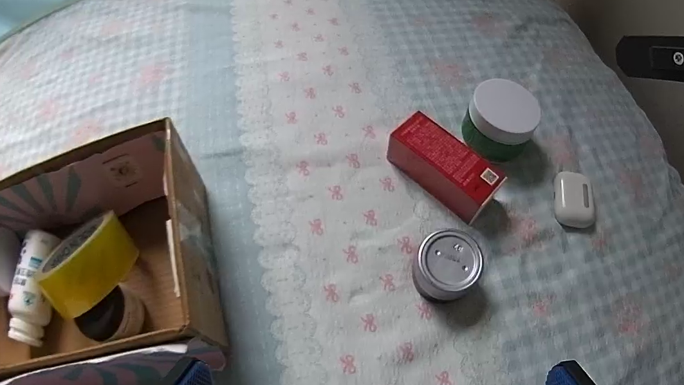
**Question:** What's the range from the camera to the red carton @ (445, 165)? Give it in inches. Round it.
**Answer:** around 13 in

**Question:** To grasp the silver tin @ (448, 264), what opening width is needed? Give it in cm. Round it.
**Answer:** around 6 cm

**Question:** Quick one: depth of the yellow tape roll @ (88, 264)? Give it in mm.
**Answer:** around 236 mm

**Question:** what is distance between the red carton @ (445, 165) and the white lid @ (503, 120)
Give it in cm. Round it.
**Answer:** around 7 cm

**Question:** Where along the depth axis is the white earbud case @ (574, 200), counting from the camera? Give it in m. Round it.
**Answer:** around 0.35 m

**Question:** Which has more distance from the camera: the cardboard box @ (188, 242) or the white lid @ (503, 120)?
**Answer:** the white lid

